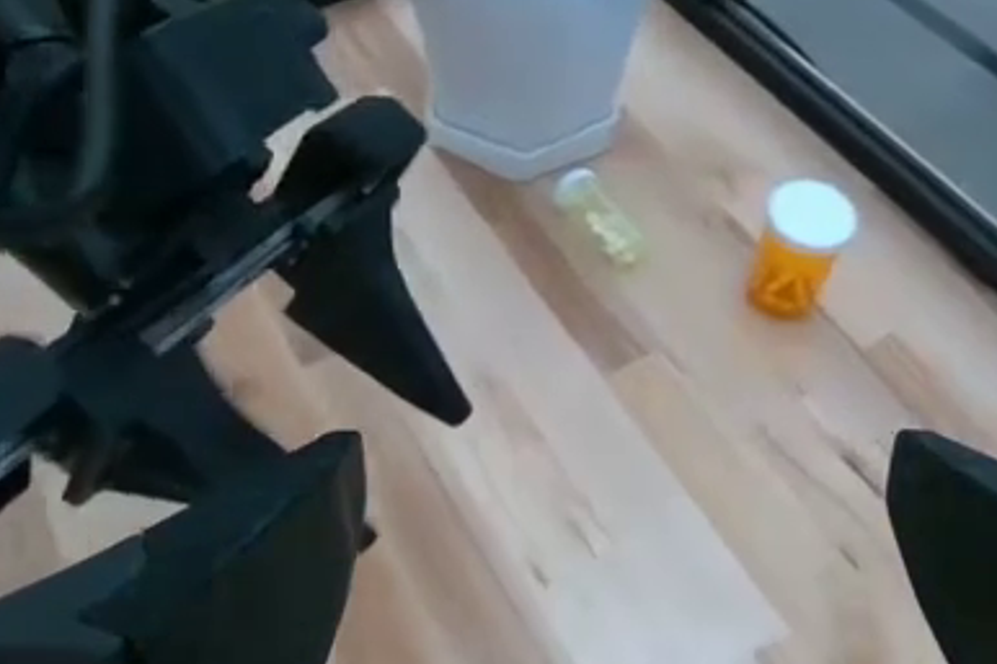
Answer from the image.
### I want a half-size crop that includes the orange bottle @ (x=809, y=231). Which half do I discard, left or right?
Left

### In an image editor, if I drag the gripper horizontally until it overlaps the orange bottle @ (x=809, y=231), which direction, left or right, do I drag?
Right

